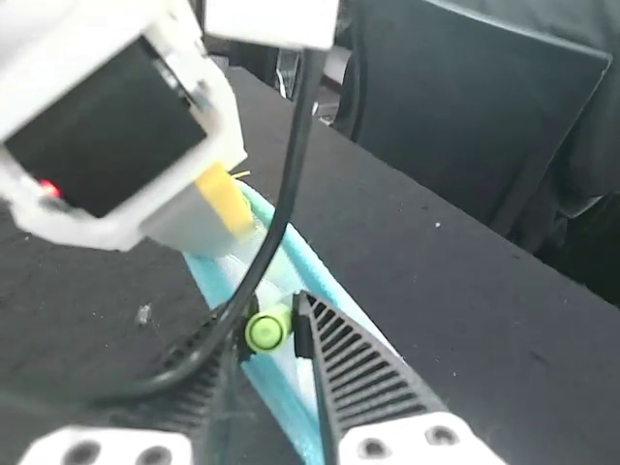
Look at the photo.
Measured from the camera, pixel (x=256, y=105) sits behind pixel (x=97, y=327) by 12.4 inches.
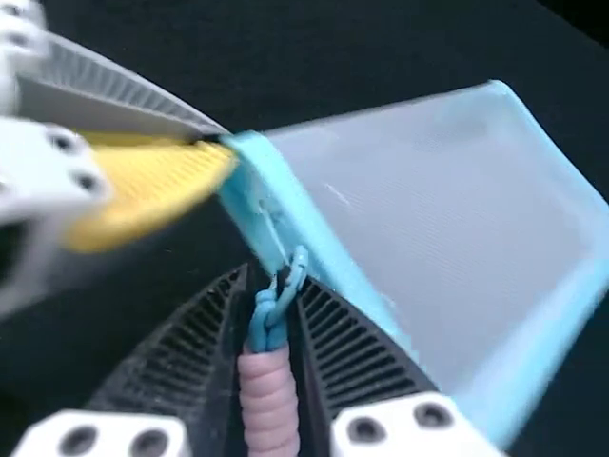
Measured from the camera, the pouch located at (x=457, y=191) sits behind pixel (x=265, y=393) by 6.0 inches.
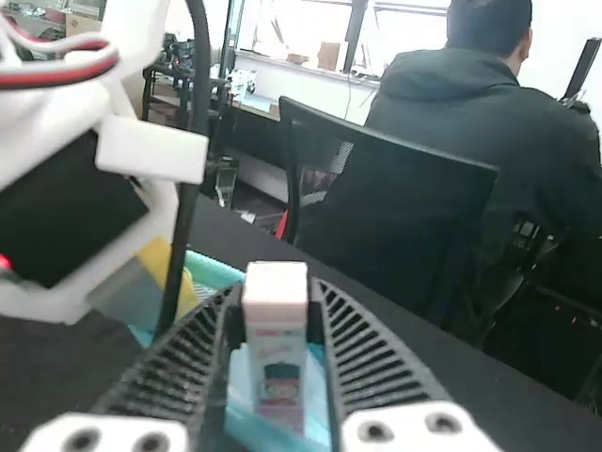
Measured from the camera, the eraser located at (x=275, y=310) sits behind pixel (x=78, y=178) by 1.1 inches.
